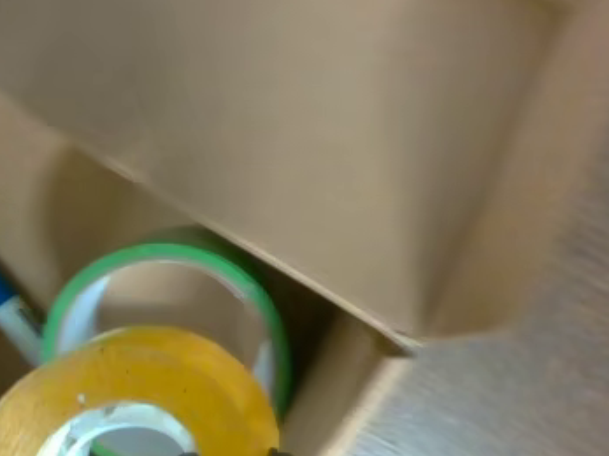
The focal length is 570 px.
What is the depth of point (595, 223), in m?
0.246
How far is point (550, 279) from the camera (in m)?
0.250
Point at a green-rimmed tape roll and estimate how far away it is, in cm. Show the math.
Location: (186, 255)
Opposite edges: (70, 282), (285, 333)
Apparent size = sqrt((285 - 70)**2 + (333 - 282)**2) = 221 px
Real size ~ 8.6 cm
Depth = focal length * real size / apparent size = 570 * 8.6 / 221 = 22.2 cm
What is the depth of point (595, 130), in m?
0.239
